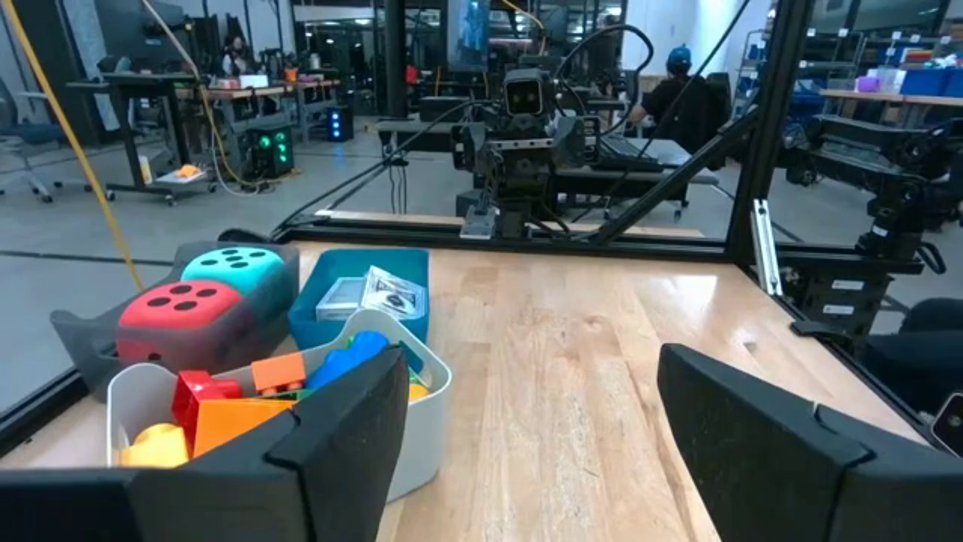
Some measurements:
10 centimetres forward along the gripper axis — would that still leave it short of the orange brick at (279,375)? yes
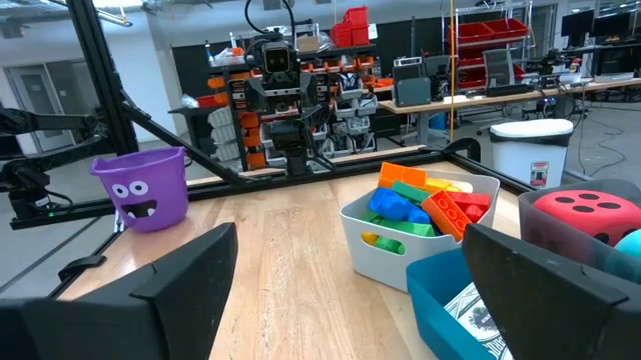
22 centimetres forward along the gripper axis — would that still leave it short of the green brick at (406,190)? yes
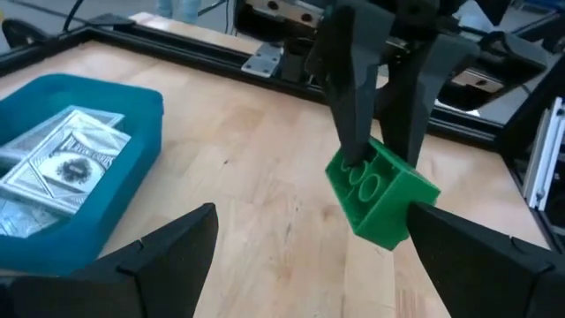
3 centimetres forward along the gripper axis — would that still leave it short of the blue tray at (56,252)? yes
